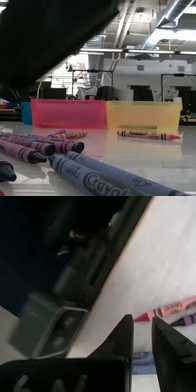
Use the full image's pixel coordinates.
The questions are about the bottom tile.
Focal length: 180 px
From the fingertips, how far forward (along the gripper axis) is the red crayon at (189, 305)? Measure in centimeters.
Roughly 6.0 centimeters
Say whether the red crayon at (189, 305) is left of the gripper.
Nope
